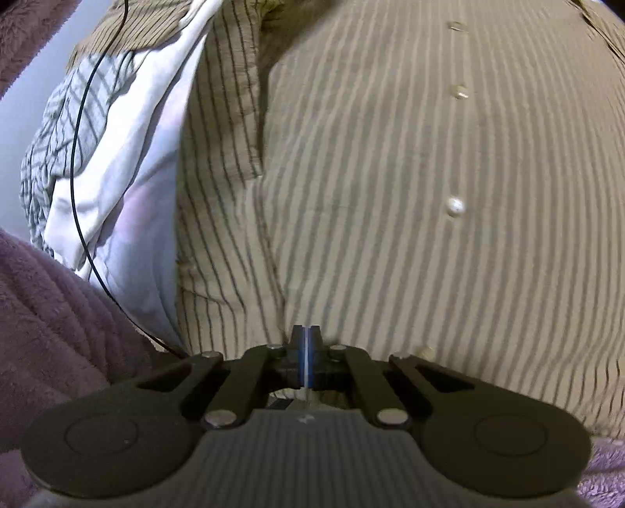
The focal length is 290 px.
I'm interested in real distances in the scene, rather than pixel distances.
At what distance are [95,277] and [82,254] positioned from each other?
1.50 inches

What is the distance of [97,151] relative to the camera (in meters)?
0.29

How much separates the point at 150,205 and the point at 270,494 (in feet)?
1.05

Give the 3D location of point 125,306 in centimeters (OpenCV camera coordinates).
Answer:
(-21.9, 5.3, 29.1)

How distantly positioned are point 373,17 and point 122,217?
36.2 centimetres

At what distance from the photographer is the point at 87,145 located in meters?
0.28

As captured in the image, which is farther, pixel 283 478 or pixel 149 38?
pixel 149 38

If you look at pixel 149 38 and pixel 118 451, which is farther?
pixel 149 38

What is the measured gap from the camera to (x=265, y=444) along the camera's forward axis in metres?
0.05

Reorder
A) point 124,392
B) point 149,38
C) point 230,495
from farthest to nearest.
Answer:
point 149,38
point 124,392
point 230,495

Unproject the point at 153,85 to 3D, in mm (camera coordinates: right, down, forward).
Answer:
(-207, -231, 289)

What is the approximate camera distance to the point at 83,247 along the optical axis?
11.84 inches

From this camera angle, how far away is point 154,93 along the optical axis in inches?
11.42

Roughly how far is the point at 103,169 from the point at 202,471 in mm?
381

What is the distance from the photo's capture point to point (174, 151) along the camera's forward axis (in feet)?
0.93

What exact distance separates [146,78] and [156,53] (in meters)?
0.04

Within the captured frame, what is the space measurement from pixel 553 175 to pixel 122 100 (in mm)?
486

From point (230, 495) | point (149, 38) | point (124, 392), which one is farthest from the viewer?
point (149, 38)

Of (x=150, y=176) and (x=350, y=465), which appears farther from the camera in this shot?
(x=150, y=176)

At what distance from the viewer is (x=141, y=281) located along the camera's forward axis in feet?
0.92

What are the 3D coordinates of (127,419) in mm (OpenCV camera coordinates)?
(-42, 36, 49)

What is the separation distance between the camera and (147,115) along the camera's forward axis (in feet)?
0.95

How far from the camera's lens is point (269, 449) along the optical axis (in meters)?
0.05
